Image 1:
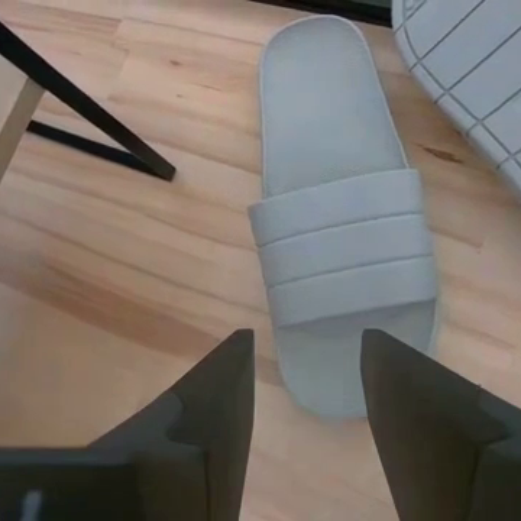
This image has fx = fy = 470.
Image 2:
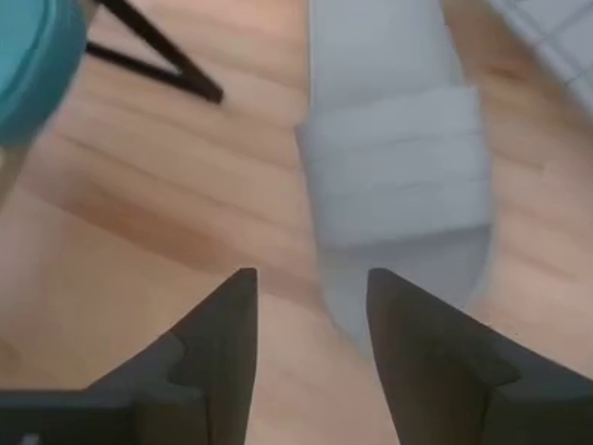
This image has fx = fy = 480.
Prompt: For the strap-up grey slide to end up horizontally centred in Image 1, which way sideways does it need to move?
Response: Left.

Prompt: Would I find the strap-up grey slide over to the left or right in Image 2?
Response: Right.

